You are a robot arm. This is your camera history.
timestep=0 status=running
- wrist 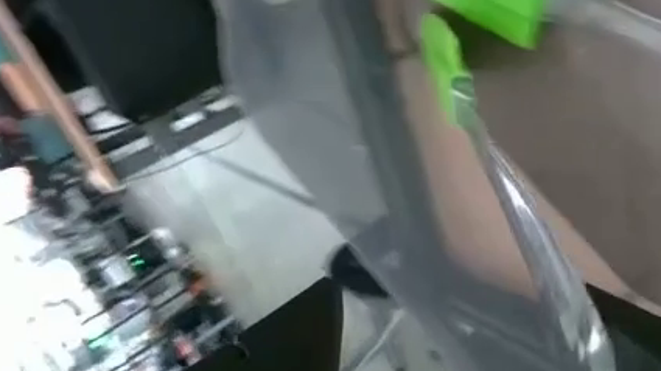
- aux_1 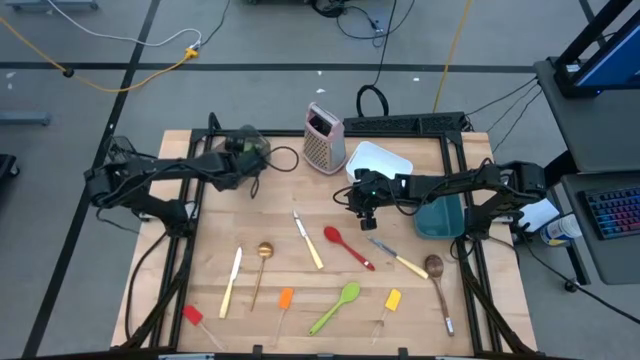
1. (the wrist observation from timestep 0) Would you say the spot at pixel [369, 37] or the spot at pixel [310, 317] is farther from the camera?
the spot at pixel [369, 37]
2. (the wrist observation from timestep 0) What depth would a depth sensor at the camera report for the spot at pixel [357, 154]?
29.3 centimetres
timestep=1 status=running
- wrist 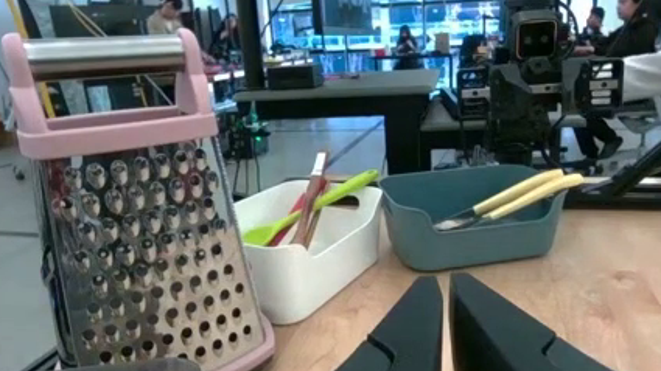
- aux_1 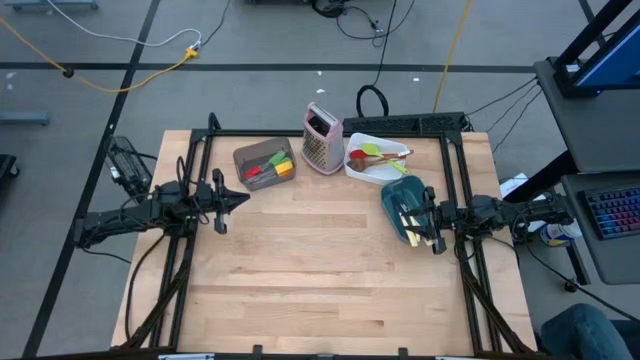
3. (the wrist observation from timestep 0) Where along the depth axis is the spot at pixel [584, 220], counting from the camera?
19.1 centimetres
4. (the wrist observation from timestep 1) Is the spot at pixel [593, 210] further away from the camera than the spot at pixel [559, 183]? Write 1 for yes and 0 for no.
1
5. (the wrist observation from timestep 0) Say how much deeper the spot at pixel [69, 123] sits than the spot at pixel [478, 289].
141.3 centimetres
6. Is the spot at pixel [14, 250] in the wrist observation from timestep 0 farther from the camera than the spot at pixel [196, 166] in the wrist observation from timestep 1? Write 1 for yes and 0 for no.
1
